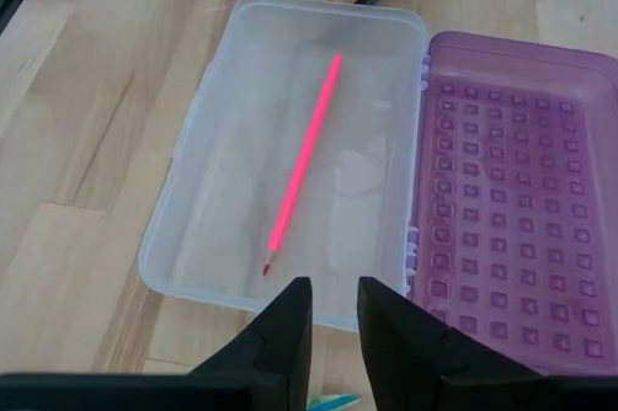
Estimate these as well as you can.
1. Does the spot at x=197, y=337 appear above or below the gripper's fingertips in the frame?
below
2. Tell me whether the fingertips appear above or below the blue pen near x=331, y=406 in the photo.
above
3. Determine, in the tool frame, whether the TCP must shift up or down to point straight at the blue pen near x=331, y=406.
down
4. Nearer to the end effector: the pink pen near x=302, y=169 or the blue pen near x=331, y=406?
the blue pen
